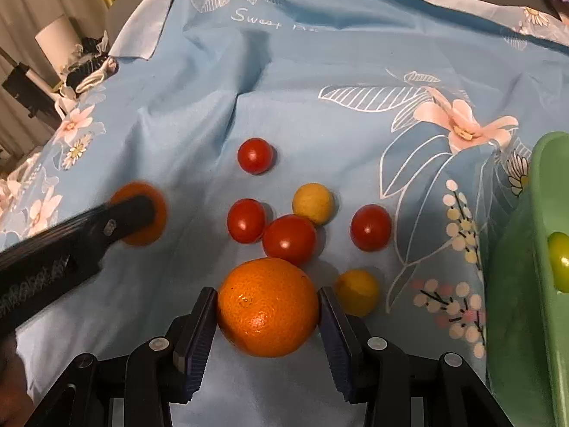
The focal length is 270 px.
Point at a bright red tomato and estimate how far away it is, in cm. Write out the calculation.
Location: (371, 224)
Edge pixels: (370, 204), (370, 251)
Apparent size = 251 - 204 = 47 px
Actual size ≈ 2.7 cm
Depth = focal length × actual size / apparent size = 270 × 2.7 / 47 = 15.5 cm
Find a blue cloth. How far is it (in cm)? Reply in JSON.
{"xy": [385, 97], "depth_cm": 18.8}
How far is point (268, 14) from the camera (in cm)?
37.0
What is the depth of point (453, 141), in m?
0.16
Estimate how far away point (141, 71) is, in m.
0.41
